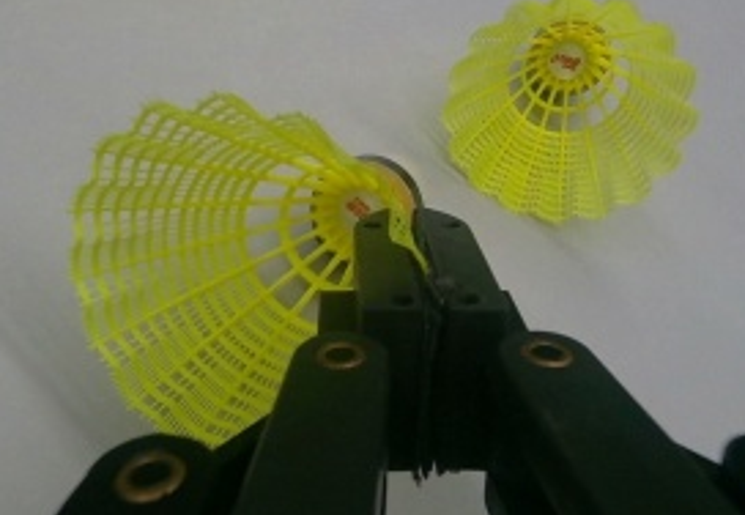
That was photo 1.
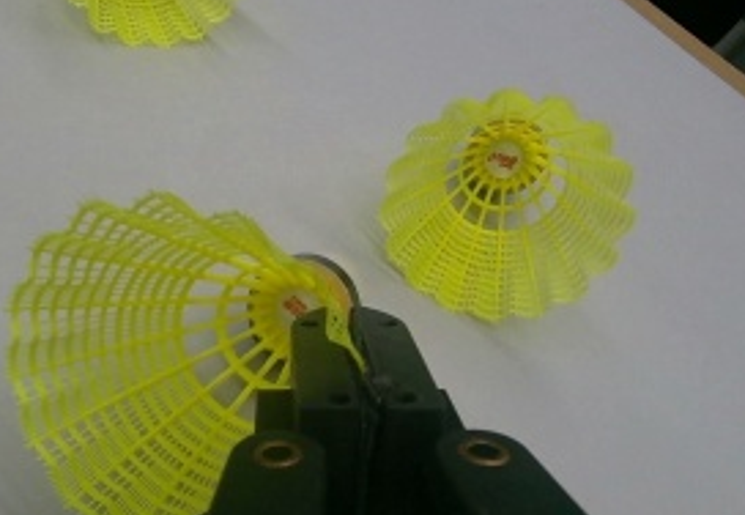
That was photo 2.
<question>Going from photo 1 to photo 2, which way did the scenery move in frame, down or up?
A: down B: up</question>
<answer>A: down</answer>
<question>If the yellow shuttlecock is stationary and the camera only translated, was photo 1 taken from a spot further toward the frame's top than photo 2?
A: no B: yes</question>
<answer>A: no</answer>
